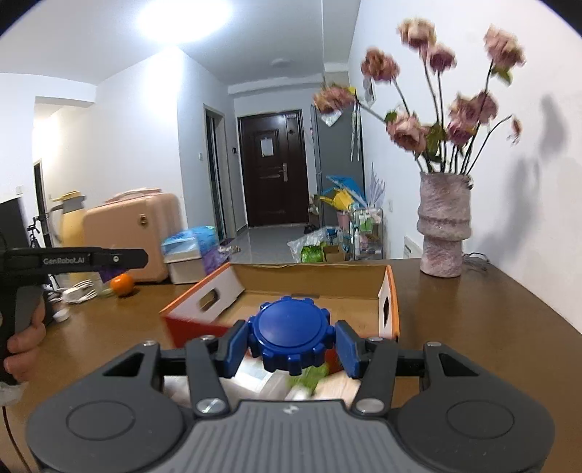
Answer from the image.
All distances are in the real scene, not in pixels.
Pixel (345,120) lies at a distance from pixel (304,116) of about 6.3 ft.
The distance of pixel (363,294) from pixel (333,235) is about 8.3 ft.
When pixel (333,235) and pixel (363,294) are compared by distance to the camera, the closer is pixel (363,294).
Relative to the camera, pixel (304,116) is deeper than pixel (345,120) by 5.2 ft.
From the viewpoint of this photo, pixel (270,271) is 1.8 ft away.
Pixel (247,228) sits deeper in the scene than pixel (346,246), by 8.5 ft.
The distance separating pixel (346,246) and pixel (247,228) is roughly 9.7 ft.
